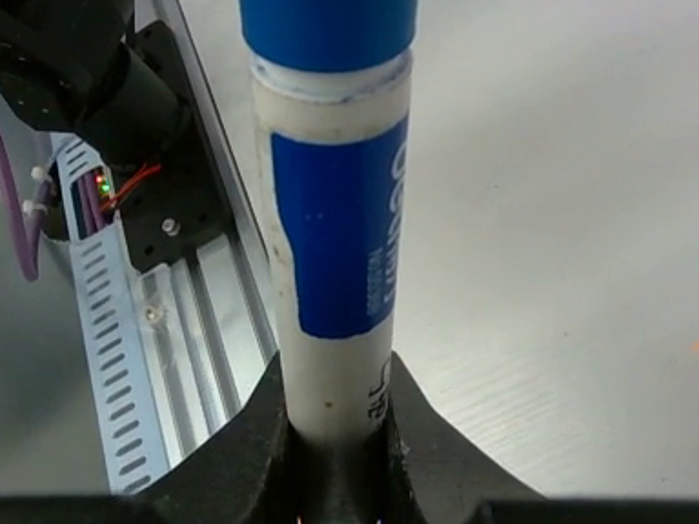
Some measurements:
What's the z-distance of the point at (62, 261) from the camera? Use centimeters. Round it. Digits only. 48
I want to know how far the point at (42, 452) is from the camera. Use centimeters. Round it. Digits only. 42
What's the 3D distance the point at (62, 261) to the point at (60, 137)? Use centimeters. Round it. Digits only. 11
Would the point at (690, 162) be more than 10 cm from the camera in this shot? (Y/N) Y
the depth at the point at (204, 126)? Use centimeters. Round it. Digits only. 47
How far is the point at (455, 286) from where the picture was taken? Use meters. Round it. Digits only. 0.35
